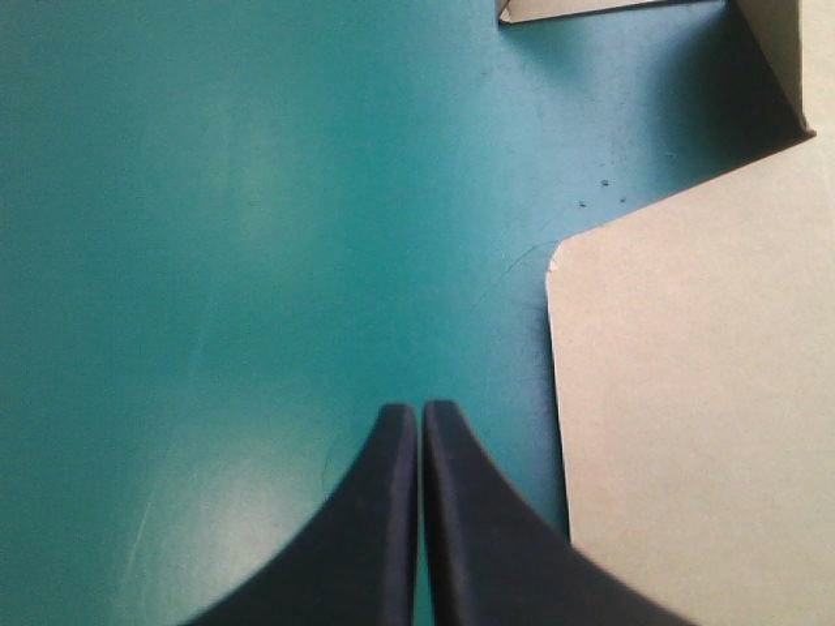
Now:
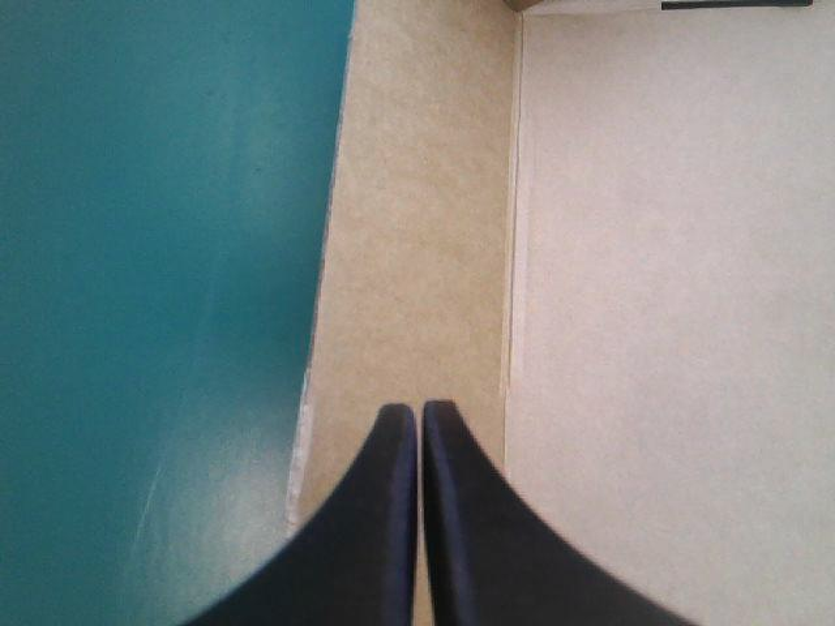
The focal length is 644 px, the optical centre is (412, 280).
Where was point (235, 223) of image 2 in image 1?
[228, 255]
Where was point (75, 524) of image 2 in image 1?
[65, 555]
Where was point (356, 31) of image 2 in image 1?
moved
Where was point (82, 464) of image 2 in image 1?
[73, 494]
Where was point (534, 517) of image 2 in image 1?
on the gripper
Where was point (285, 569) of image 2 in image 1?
on the gripper
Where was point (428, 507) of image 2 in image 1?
on the gripper
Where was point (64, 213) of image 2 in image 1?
[60, 245]
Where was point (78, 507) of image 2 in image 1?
[69, 538]
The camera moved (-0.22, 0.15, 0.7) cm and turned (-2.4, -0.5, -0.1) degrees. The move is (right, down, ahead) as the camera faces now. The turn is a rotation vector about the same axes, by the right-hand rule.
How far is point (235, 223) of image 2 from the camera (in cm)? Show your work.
Same point in image 1: (228, 255)
Lens distortion: small
With the camera's turn undone = (228, 255) rotated by (2.4, 0.5, 0.1) degrees = (234, 228)
Shift in y = 228 - 223 = 5 px, too small to triangulate
Depth ≈ 30.0 cm
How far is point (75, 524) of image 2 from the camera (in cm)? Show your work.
Same point in image 1: (65, 555)
Lens distortion: small
With the camera's turn undone = (65, 555) rotated by (2.4, 0.5, 0.1) degrees = (77, 522)
Shift in x = 77 - 75 = 2 px, too small to triangulate
Depth ≈ 27.8 cm
